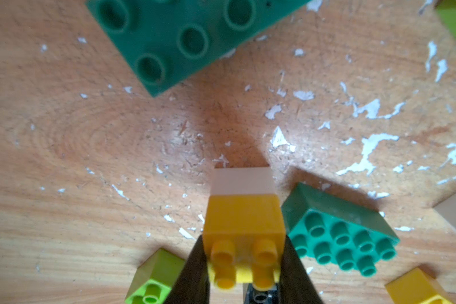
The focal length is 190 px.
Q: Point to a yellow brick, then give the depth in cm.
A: <243, 224>, 7.7 cm
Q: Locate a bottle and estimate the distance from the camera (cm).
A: This image doesn't seem to have a bottle in it.
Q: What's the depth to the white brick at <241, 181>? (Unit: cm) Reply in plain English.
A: Close to 9.7 cm.
